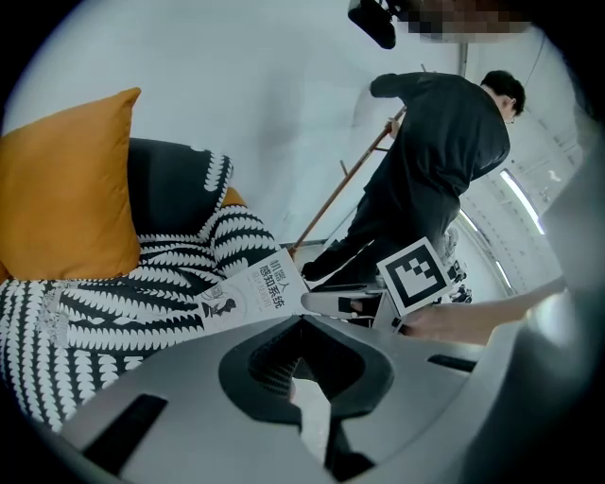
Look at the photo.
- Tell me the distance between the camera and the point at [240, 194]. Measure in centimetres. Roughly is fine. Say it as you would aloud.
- Sixty centimetres.
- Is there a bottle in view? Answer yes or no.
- No.
